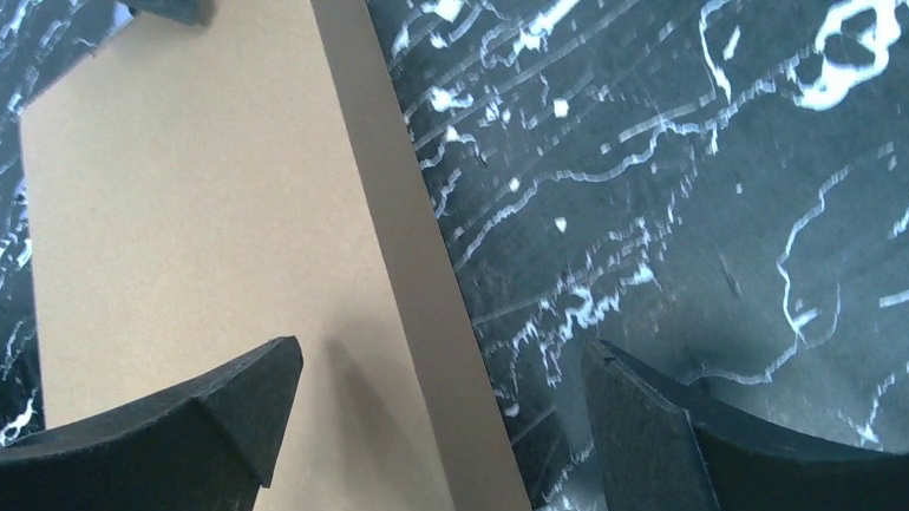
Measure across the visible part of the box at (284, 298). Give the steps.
Actual size ≈ 18.5 cm
Edges: (44, 377), (442, 247)
Size in the image = sqrt((442 - 44)^2 + (377 - 247)^2) = 419 px
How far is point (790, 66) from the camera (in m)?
0.18
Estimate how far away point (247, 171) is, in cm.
18.8
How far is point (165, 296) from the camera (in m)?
0.20
